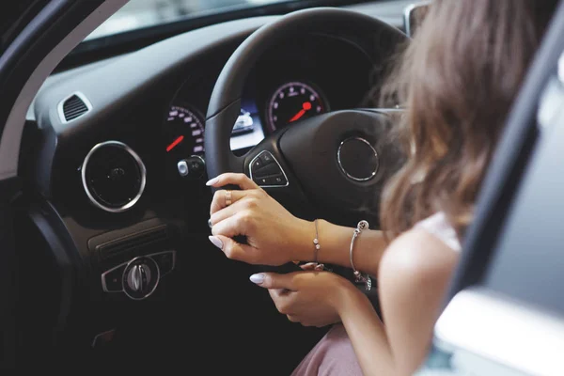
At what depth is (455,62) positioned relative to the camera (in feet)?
2.08

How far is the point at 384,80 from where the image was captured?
5.39 feet

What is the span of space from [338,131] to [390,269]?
71 cm

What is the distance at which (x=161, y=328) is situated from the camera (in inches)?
64.9

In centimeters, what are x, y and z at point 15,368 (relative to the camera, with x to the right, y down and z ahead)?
(-57, 39, 148)

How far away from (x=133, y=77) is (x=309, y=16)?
1.35 feet

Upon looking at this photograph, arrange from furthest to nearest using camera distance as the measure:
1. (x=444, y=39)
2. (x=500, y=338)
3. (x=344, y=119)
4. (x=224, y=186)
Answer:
1. (x=344, y=119)
2. (x=224, y=186)
3. (x=444, y=39)
4. (x=500, y=338)

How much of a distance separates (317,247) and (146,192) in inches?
19.4

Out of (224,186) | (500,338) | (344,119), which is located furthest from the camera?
(344,119)

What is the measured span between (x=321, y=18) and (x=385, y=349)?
0.67 metres

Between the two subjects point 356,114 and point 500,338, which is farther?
point 356,114

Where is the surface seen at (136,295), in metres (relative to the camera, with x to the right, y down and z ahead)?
(-0.31, 0.23, 1.50)

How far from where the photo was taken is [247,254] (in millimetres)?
1119

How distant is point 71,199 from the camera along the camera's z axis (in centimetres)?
141

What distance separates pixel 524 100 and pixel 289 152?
0.92 metres

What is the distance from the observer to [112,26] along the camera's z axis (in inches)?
73.2

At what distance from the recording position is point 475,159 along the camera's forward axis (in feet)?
2.10

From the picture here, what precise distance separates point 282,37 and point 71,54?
2.36ft

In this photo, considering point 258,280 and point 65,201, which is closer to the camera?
point 258,280

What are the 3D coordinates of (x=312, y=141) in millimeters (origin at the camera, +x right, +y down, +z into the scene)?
(60, -91, 1354)

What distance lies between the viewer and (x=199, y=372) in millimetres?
1729

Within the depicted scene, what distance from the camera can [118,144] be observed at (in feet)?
4.76
